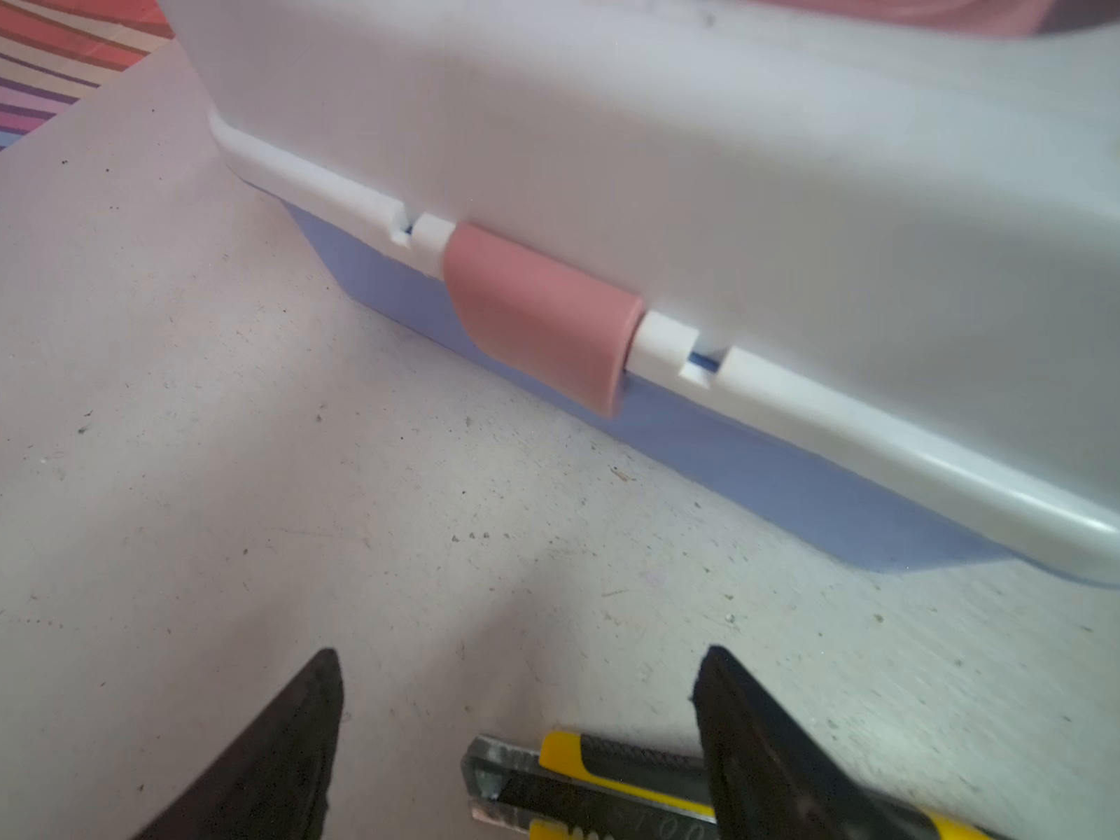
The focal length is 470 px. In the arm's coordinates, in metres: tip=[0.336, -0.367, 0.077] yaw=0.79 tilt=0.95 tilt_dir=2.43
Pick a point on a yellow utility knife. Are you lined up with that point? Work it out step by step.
Yellow utility knife: at (596, 770)
Where the gripper would land if lowered vertically: (530, 681)
Gap right in the image ≈ 0.018 m
Gap up in the image ≈ -0.020 m
Image right, in the arm's axes = (cos(yaw), sin(yaw)) = (cos(0.79), sin(0.79)) = (0.704, 0.710)
Image up, in the arm's axes = (-sin(yaw), cos(yaw)) = (-0.710, 0.704)
Move = gap right × image right + gap up × image up = 0.018 × (0.704, 0.710) + (-0.020) × (-0.710, 0.704) = (0.027, -0.001) m
New position = tip + move = (0.336, -0.367) + (0.027, -0.001) = (0.363, -0.368) m
Length of the move = √(0.027² + (-0.001)²) = 0.027 m
Lined up (within 0.02 m)? 0.027 ≥ 0.02, so no
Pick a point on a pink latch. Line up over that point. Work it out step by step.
Pink latch: at (537, 313)
Where the gripper would land if lowered vertically: (530, 681)
Gap right in the image ≈ 0.009 m
Gap up in the image ≈ 0.065 m
Image right, in the arm's axes = (cos(yaw), sin(yaw)) = (cos(0.79), sin(0.79)) = (0.704, 0.710)
Image up, in the arm's axes = (-sin(yaw), cos(yaw)) = (-0.710, 0.704)
Move = gap right × image right + gap up × image up = 0.009 × (0.704, 0.710) + 0.065 × (-0.710, 0.704) = (-0.040, 0.052) m
New position = tip + move = (0.336, -0.367) + (-0.040, 0.052) = (0.296, -0.315) m
Length of the move = √((-0.040)² + 0.052²) = 0.066 m
Lined up to begin with (within 0.02 m)? 0.066 ≥ 0.02, so no
